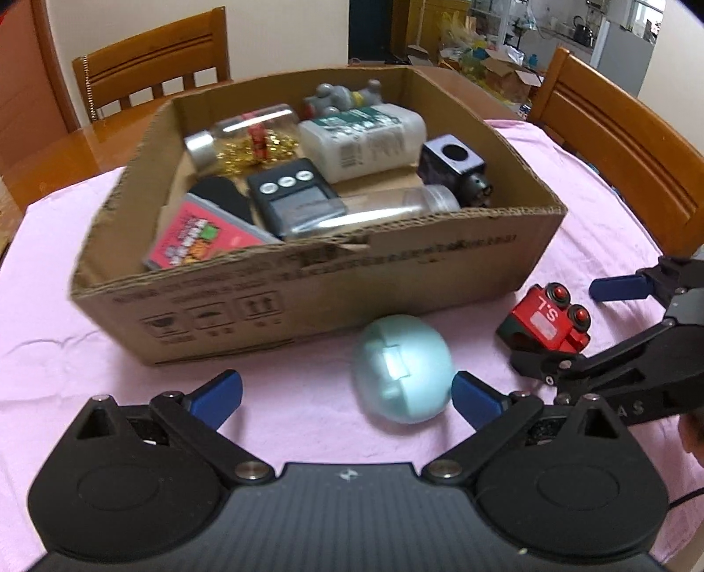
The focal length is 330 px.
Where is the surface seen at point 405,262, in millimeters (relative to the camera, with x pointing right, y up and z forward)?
(25, 15, 146)

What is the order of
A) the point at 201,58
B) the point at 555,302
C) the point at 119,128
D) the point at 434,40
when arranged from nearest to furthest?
the point at 555,302 < the point at 119,128 < the point at 201,58 < the point at 434,40

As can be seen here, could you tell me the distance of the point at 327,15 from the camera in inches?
55.04

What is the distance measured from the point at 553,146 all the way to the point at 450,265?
333 mm

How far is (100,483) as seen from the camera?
41 mm

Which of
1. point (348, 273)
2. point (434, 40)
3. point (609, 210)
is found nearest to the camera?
point (348, 273)

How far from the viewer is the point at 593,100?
34.8 centimetres

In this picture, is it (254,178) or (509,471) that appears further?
(254,178)

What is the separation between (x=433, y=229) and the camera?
0.432 ft

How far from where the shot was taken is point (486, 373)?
17.9 centimetres

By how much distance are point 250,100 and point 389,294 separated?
0.843 feet

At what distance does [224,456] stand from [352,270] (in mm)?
96

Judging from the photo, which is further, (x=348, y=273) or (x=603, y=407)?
(x=348, y=273)

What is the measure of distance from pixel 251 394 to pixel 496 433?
0.134m

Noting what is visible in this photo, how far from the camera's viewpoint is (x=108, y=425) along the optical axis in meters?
0.068

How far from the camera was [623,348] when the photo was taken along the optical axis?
11.1cm

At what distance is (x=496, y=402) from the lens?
0.331ft

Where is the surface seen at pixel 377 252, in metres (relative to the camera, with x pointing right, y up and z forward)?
(0.012, 0.018, 0.136)

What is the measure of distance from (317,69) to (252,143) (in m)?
0.119

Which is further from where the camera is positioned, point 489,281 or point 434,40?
point 434,40

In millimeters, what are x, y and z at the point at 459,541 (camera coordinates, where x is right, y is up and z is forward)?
(17, -38, 38)

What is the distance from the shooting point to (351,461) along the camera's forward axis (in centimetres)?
15.1

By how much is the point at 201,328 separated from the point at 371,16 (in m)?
3.985
